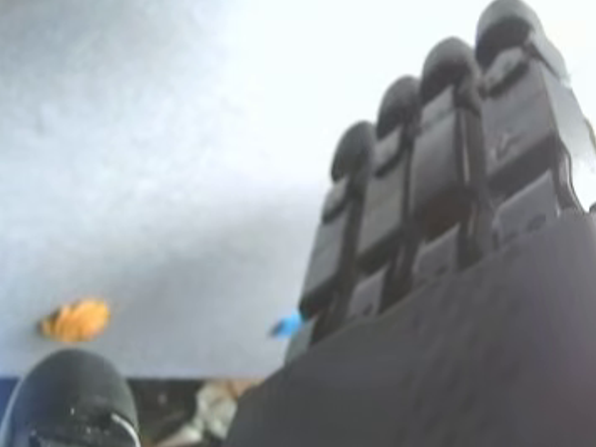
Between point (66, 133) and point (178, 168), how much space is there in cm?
6.5

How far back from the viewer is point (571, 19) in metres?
0.36

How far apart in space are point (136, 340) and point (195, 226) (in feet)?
0.55

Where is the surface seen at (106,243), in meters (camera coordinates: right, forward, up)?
(-0.110, 0.334, -0.012)

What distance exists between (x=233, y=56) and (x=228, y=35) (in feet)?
0.04

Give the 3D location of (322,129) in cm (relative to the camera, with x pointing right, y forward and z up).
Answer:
(1.5, 32.6, 5.5)

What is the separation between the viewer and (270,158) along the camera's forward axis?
330 millimetres

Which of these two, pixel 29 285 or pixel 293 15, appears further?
pixel 29 285

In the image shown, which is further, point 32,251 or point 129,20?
point 32,251

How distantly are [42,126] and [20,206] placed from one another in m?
0.06

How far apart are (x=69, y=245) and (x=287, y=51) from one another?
16.3 cm

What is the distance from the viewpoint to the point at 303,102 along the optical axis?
0.30 m

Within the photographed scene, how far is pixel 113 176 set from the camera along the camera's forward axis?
0.941 feet

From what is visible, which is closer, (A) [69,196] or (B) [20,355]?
(A) [69,196]

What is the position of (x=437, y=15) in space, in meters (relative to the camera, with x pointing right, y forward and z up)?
(0.075, 0.293, 0.112)

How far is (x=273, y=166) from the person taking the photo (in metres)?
0.34

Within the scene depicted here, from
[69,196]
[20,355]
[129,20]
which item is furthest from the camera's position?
[20,355]

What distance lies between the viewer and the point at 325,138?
33.3cm

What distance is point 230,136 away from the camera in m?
0.30

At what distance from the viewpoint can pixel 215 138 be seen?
0.29m

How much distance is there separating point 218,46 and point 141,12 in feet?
0.12

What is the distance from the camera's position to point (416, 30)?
293mm

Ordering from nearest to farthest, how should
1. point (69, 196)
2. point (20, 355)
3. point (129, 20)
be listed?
point (129, 20) < point (69, 196) < point (20, 355)
